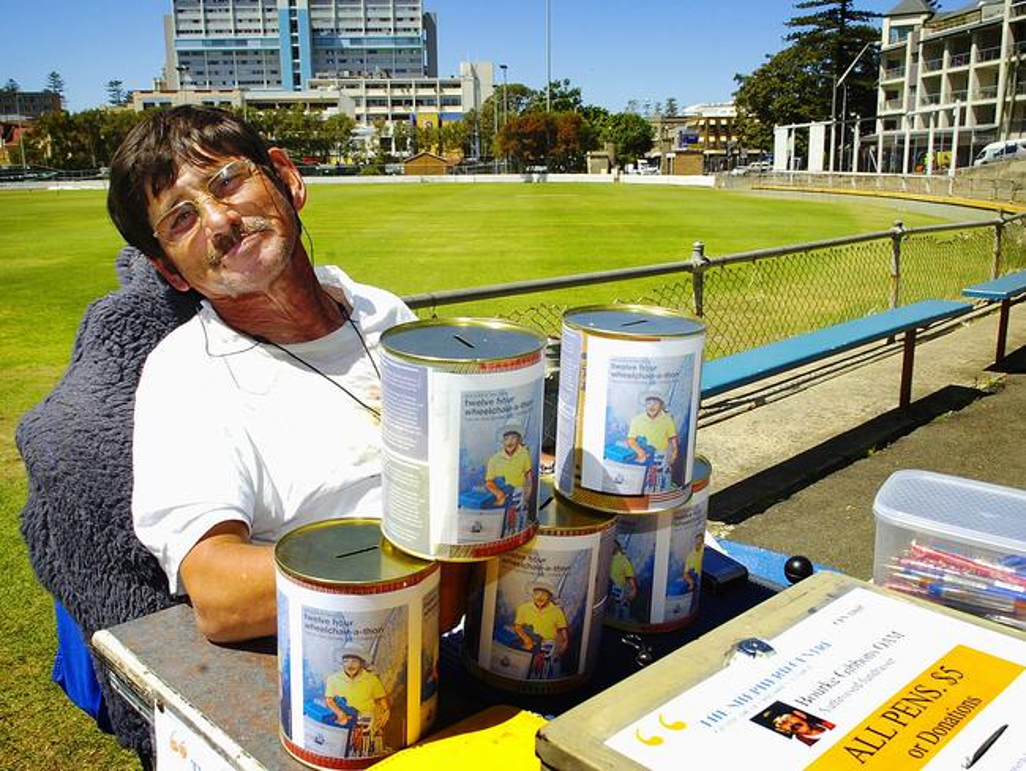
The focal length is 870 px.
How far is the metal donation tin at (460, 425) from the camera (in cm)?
138.5
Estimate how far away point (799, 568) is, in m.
2.04
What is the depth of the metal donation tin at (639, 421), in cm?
163.6
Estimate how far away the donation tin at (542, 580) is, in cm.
158.6
